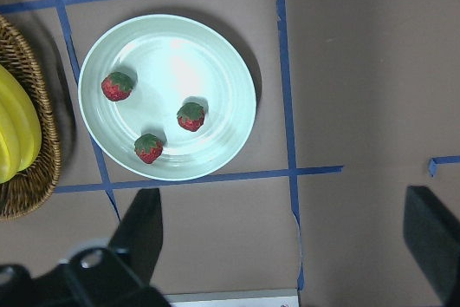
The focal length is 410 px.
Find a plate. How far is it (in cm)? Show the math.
Location: (179, 63)
Edges: (79, 97), (255, 97)
Apparent size = 255 − 79 = 176 px
Physical size ≈ 19.5 cm
Distance = focal length × physical size ÷ apparent size = 410 × 19.5 ÷ 176 = 45.4 cm
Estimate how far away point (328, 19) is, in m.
0.433
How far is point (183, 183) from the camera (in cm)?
51.3
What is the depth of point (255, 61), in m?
0.452
